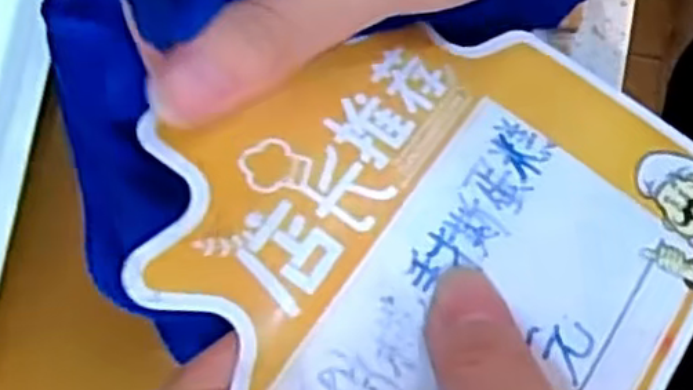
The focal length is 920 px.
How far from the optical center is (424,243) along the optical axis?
0.617 feet

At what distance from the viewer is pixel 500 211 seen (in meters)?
0.193

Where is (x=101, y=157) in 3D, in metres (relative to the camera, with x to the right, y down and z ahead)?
(-0.064, -0.010, 0.254)

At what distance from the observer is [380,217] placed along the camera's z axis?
18.8 cm

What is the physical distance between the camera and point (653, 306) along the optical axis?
0.193 meters

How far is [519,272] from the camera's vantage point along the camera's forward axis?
190 mm

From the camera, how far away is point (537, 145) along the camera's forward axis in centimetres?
20.1

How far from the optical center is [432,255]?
0.616 feet

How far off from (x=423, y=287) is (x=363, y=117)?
38mm

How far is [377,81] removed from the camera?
0.201 metres

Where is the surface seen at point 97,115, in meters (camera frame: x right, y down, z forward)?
(-0.065, -0.021, 0.254)

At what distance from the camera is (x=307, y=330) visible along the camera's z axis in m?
0.175

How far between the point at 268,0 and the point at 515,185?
0.212 ft

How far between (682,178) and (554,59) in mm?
41

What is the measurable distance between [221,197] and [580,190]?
3.03 inches

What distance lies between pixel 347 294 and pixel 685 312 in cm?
7.4

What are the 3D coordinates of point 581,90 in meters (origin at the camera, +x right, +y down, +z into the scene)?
(0.055, -0.025, 0.211)

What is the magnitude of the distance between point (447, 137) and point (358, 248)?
33 mm
